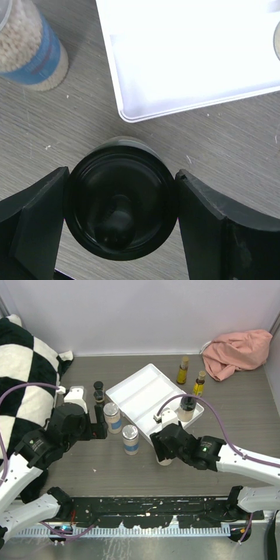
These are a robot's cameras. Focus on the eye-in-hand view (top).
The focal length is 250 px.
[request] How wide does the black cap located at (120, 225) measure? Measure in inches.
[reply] about 2.3 inches
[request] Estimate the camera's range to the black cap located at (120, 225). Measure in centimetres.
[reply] about 9.3 centimetres
